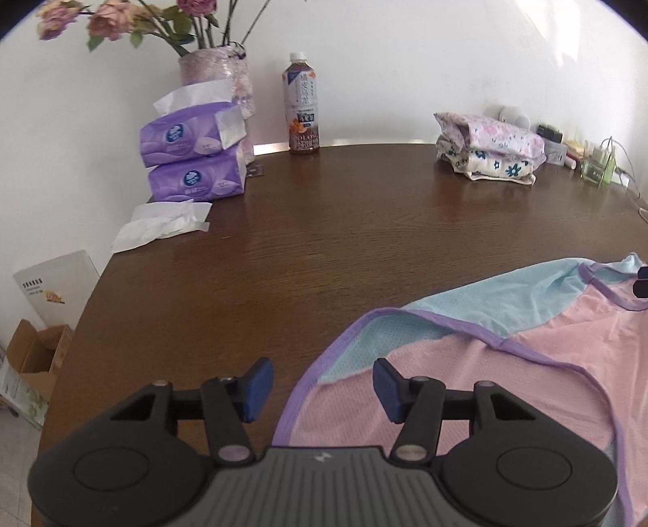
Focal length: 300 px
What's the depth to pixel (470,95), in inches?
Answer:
Depth: 21.5 inches.
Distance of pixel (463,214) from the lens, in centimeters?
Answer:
Pixel (463,214) sits about 35.9 centimeters away.
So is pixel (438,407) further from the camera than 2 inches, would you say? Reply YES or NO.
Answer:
YES.
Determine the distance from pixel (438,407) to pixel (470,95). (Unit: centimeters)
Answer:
Roughly 76.2 centimeters.
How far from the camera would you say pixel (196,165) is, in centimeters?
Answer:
It's 36.6 centimeters away.
